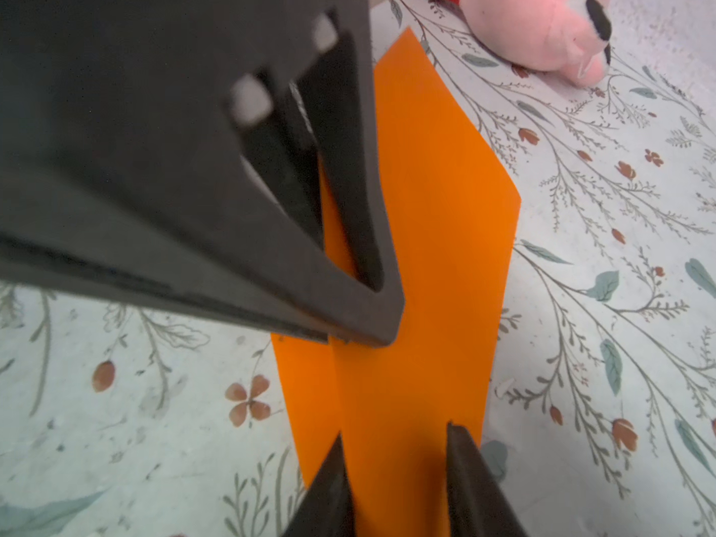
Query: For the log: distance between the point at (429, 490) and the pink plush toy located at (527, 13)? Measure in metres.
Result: 0.247m.
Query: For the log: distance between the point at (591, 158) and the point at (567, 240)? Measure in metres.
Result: 0.082m.
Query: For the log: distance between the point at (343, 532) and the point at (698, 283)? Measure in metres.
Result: 0.223m.
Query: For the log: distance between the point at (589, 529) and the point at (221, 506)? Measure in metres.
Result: 0.118m.
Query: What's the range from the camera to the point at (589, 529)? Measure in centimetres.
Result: 10.9cm.
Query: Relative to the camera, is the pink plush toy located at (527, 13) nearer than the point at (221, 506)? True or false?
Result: False.
